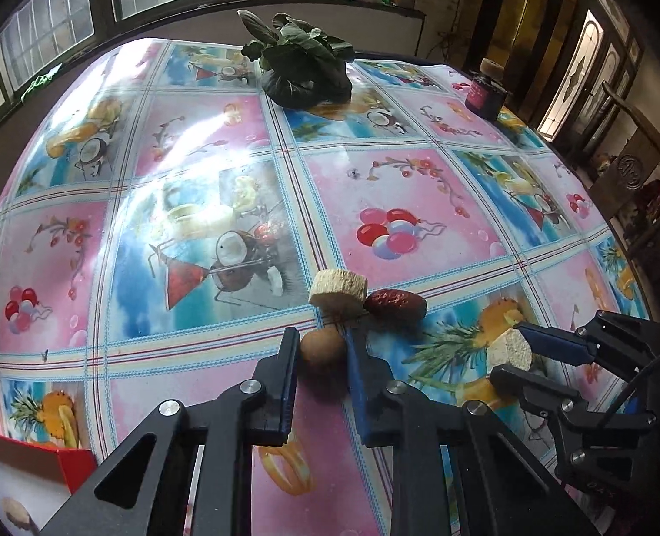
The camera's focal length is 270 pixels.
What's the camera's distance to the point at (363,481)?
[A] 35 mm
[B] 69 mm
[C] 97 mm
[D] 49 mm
C
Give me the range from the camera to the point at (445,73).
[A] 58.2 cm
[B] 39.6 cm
B
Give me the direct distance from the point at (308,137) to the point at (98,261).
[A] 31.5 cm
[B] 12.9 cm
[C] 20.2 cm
C
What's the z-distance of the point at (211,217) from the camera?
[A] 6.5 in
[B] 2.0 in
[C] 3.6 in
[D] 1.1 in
A
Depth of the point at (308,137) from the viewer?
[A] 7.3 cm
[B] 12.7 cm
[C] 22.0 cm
C
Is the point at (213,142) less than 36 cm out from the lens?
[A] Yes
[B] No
A
